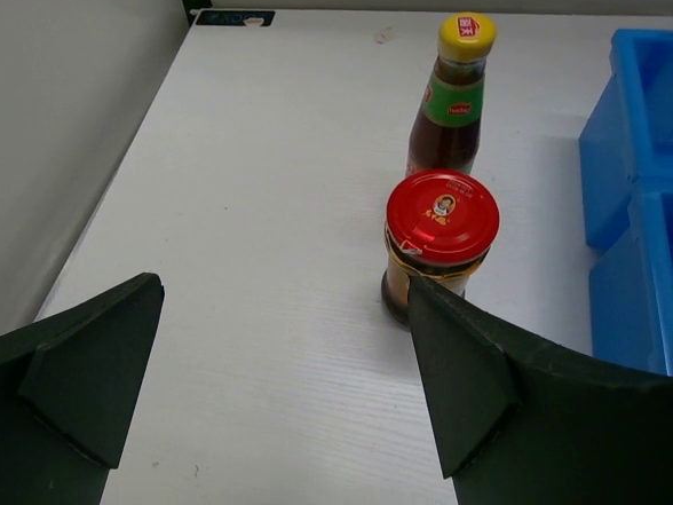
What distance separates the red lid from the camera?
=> 26.3 centimetres
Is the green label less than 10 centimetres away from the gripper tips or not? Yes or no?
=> no
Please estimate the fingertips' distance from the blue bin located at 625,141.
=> 30.1 centimetres
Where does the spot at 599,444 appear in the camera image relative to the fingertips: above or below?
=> below
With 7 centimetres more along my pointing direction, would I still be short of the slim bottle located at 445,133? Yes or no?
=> yes
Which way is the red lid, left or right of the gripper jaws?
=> right
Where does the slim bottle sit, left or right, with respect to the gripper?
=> right
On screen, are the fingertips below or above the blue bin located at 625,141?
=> below
